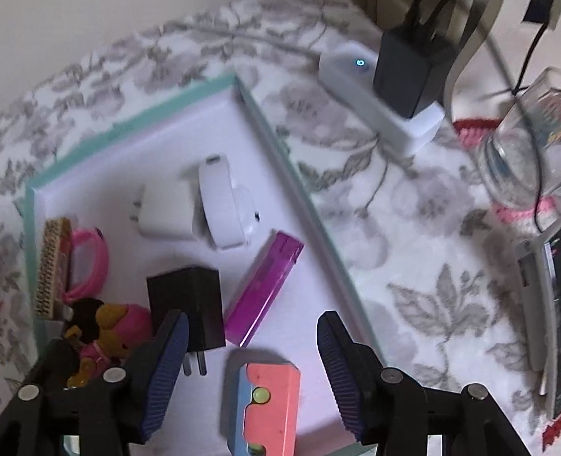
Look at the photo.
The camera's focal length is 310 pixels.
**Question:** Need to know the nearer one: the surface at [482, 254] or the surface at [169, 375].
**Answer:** surface at [169, 375]

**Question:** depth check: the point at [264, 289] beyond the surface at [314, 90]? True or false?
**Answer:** false

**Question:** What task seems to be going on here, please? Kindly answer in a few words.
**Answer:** Picking objects from a tray

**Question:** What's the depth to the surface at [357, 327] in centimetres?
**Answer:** 18.5

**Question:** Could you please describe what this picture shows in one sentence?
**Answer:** A black gripper is held over a pale tray with a green rim that contains assorted small objects, including a black plug, a purple stick-shaped item and a plush toy, on a floral-patterned cloth.

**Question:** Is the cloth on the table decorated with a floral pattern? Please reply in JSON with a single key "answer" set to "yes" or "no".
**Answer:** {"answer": "yes"}

